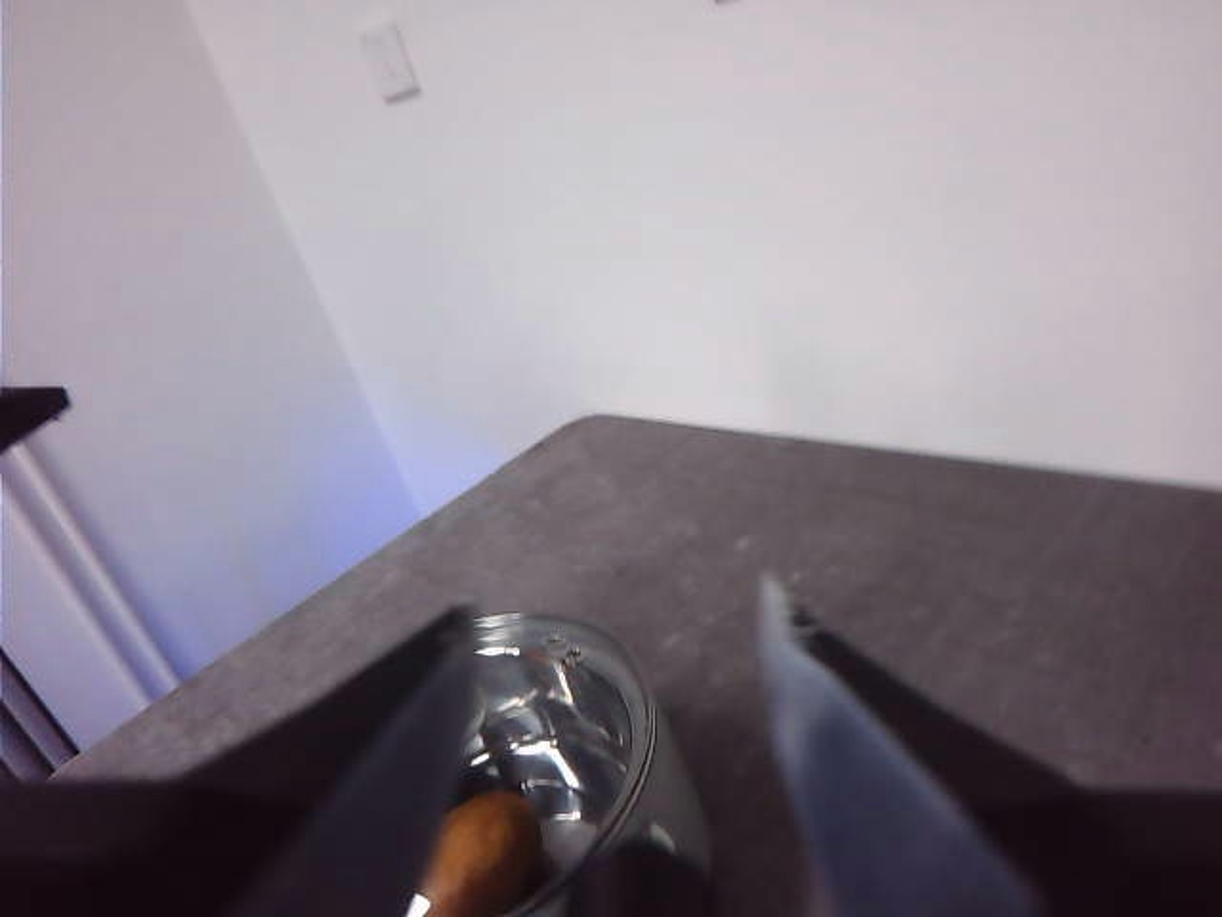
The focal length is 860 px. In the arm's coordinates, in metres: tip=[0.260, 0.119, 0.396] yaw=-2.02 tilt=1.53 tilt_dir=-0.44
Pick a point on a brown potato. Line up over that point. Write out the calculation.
Brown potato: at (480, 849)
Going straight down, the gripper lands: below the image
Offset right in the image ≈ -0.138 m
Offset up in the image ≈ 0.230 m
Image right, in the arm's axes = (cos(yaw), sin(yaw)) = (cos(-2.02), sin(-2.02)) = (-0.434, -0.901)
Image up, in the arm's axes = (-sin(yaw), cos(yaw)) = (0.901, -0.434)
Move = offset right × image right + offset up × image up = -0.138 × (-0.434, -0.901) + 0.230 × (0.901, -0.434) = (0.267, 0.025) m
Goal = tip + move = (0.260, 0.119) + (0.267, 0.025) = (0.527, 0.144) m
Distance to move = √(0.267² + 0.025²) = 0.268 m
Lined up before the move (within 0.02 m)? 0.268 ≥ 0.02, so no
